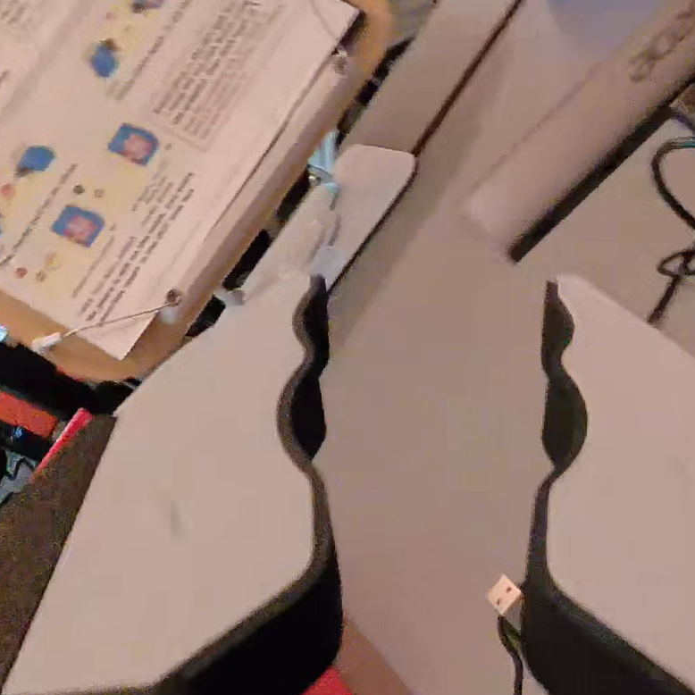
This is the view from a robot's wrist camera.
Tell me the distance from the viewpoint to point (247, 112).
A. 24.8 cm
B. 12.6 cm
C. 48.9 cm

C

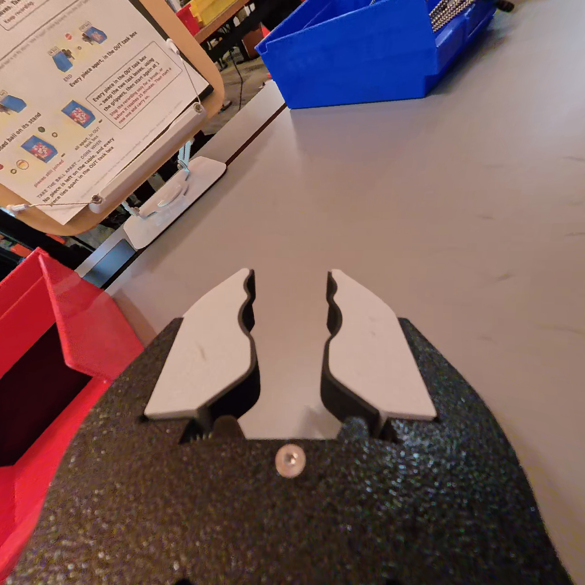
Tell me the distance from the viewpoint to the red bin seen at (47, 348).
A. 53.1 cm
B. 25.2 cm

B

